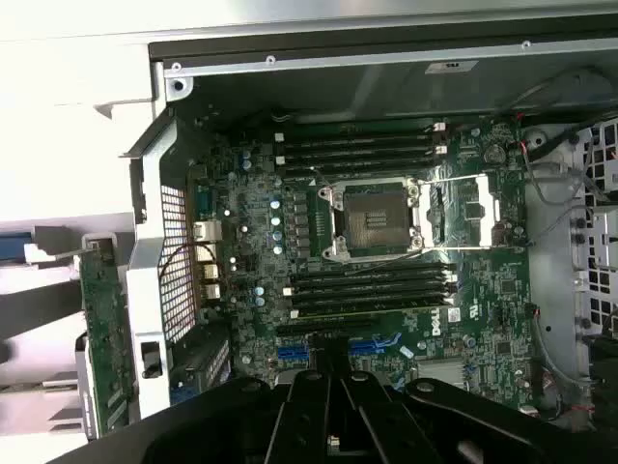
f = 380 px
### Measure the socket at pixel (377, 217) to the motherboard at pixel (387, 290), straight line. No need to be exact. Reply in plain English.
The distance from the socket at pixel (377, 217) to the motherboard at pixel (387, 290) is 7 cm.

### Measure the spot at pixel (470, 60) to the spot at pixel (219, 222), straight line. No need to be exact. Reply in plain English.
The distance from the spot at pixel (470, 60) to the spot at pixel (219, 222) is 22 cm.

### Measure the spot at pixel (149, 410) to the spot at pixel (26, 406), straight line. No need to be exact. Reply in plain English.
The distance from the spot at pixel (149, 410) to the spot at pixel (26, 406) is 26 cm.

